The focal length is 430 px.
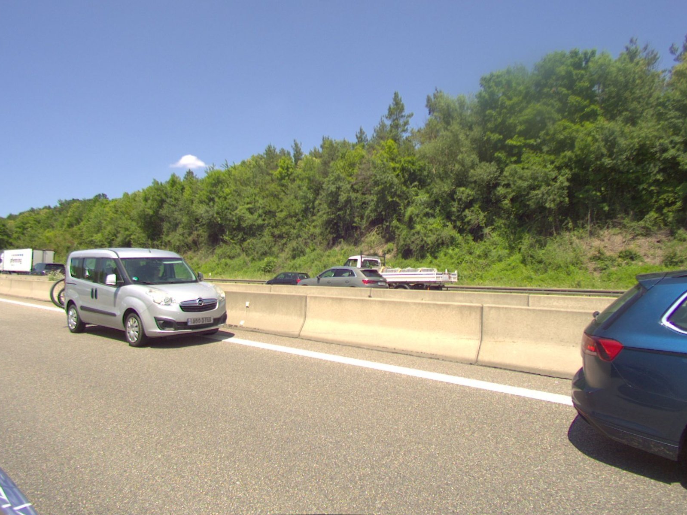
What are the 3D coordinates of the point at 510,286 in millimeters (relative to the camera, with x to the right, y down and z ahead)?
(11081, 1837, 28974)

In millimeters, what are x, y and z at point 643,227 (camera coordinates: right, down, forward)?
(20789, -2055, 30550)

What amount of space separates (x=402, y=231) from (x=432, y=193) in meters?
4.50

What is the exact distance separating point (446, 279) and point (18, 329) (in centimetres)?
1487

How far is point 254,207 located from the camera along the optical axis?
53.3 meters

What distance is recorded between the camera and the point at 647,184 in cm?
2973

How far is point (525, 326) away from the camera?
585 centimetres

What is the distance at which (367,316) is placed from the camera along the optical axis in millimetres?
7465

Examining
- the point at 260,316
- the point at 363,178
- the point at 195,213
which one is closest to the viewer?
the point at 260,316

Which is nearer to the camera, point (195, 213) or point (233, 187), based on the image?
point (233, 187)

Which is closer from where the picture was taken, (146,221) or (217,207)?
(217,207)

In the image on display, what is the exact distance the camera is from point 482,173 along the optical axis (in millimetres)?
34721

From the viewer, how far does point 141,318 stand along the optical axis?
7.36 meters

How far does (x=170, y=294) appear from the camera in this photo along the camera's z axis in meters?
7.57

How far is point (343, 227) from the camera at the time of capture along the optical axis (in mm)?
46448

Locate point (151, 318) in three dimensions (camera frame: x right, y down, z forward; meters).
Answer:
(-3.37, 1.04, 7.39)

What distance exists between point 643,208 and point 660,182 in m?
1.98

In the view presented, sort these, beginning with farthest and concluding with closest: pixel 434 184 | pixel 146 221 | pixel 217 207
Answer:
1. pixel 146 221
2. pixel 217 207
3. pixel 434 184

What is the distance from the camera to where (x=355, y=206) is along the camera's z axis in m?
44.5

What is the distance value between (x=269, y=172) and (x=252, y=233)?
12.5 m

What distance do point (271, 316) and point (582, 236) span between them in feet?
98.5

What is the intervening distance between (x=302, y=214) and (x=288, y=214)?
5.33ft

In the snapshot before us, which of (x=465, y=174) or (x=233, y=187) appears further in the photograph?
(x=233, y=187)
